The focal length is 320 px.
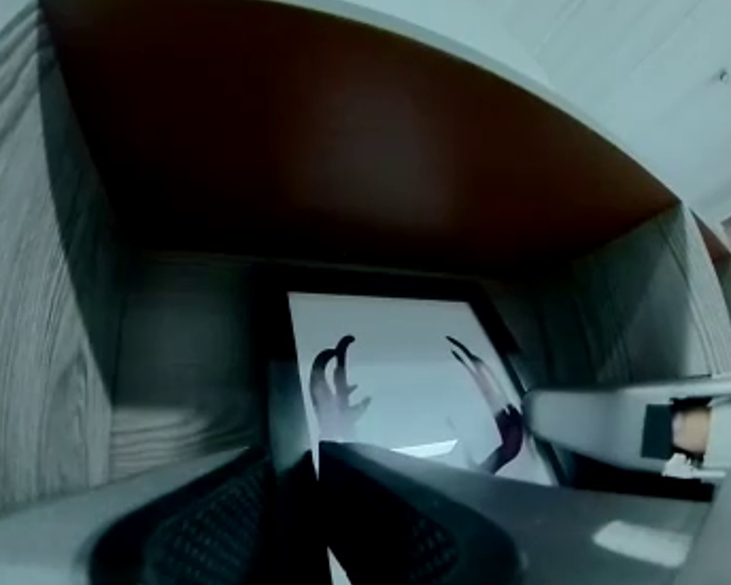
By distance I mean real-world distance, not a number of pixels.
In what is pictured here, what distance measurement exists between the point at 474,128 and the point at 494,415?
13.0 centimetres

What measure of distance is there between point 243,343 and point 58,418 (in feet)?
0.305

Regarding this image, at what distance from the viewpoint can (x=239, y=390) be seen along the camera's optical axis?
143 millimetres

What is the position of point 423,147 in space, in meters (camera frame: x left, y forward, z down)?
(-0.022, 0.111, -0.051)

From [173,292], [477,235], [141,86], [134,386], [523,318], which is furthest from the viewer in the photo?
[523,318]

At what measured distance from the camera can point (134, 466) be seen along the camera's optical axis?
0.109m

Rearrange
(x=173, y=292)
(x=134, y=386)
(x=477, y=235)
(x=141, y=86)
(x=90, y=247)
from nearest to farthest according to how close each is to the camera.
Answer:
(x=141, y=86) < (x=90, y=247) < (x=134, y=386) < (x=173, y=292) < (x=477, y=235)

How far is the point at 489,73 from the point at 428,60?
20mm

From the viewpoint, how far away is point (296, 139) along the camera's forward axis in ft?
0.319

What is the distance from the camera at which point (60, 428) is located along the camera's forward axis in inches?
2.51

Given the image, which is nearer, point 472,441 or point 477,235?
point 472,441

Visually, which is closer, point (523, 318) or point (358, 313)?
point (358, 313)

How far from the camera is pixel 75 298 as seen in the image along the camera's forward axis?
3.01 inches

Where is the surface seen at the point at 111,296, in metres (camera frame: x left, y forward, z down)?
(0.110, 0.112, 0.002)

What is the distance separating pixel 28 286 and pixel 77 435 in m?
0.060

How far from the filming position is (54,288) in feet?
0.205

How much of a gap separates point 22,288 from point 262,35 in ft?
0.277

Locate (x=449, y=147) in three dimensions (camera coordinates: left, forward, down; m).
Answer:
(-0.032, 0.112, -0.051)

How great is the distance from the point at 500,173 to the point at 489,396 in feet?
0.349

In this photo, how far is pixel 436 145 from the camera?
11.0 cm

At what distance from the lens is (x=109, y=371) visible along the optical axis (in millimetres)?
110

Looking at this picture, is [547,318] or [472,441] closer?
[472,441]

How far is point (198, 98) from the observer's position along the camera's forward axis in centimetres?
7.4
